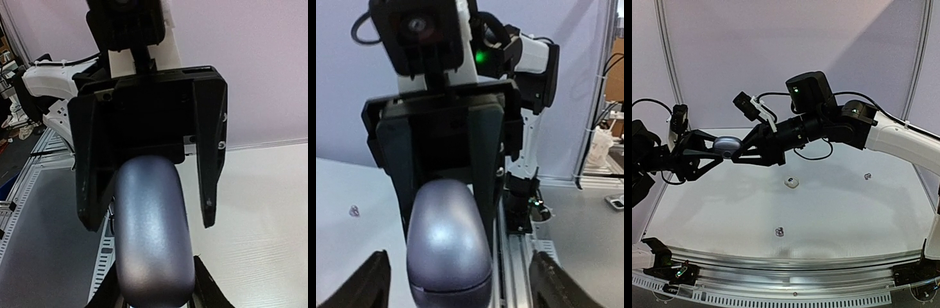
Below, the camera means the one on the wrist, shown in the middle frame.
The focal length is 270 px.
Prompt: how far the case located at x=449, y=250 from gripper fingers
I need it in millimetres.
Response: The case located at x=449, y=250 is 27 millimetres away.

